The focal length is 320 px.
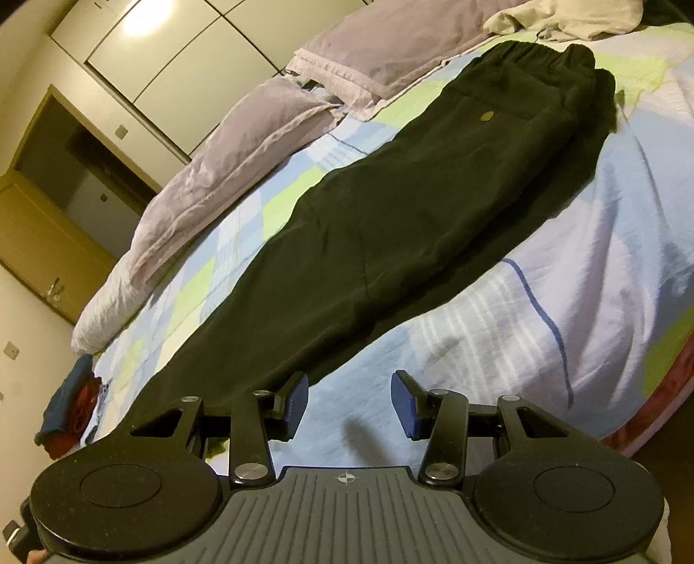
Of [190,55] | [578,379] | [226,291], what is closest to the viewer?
[578,379]

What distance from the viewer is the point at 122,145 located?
1.58 metres

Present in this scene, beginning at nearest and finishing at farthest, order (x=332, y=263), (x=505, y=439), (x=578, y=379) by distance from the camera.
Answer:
1. (x=505, y=439)
2. (x=578, y=379)
3. (x=332, y=263)

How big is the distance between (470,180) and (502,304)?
99 millimetres

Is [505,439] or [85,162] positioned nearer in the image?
[505,439]

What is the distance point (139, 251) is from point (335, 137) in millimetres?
602

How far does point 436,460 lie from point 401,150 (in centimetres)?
30.2

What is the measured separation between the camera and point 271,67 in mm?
1621

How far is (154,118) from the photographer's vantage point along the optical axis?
5.216ft

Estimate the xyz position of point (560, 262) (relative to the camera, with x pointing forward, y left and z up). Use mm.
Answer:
(147, -115, 22)

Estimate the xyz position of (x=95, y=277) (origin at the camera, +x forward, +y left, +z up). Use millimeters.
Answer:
(1686, 1671, 175)

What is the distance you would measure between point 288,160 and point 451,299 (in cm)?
66.8

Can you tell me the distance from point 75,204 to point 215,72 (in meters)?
2.04

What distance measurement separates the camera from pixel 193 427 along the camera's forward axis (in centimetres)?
7.2

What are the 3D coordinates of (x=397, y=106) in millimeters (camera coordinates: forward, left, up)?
(522, -95, 368)

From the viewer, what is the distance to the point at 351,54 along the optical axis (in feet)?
1.98

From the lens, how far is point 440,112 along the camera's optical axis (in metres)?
0.29

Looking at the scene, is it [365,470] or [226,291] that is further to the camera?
[226,291]

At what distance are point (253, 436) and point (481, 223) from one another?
16.6 centimetres

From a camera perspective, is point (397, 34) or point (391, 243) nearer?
point (391, 243)

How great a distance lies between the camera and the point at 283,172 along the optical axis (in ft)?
2.26

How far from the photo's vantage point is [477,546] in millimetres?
38

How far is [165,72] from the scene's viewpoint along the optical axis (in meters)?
1.44
